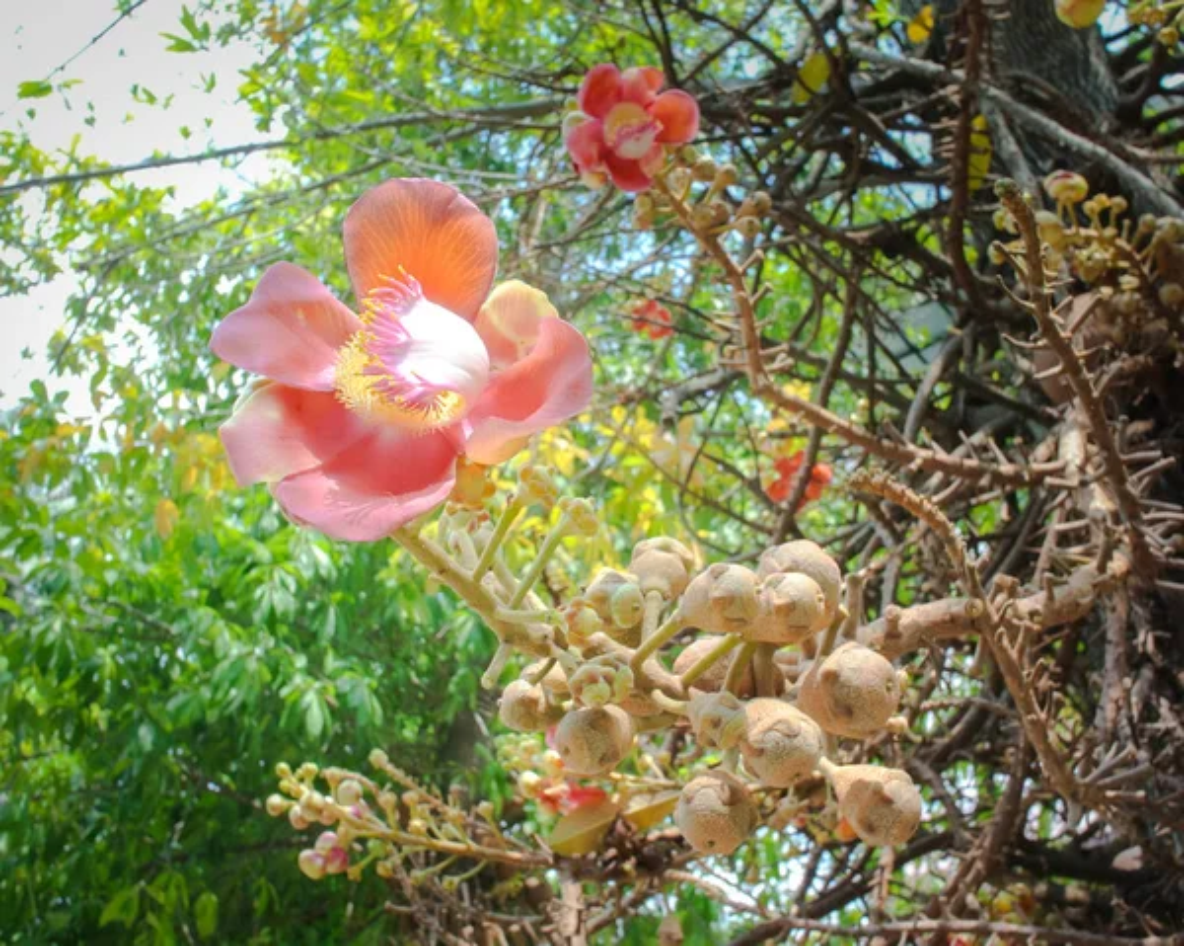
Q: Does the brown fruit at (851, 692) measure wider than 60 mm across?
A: No
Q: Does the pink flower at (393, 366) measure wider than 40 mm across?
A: Yes
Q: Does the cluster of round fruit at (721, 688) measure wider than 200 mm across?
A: No
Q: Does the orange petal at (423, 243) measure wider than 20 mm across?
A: Yes
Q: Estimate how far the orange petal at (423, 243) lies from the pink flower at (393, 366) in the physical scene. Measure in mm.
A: 41 mm
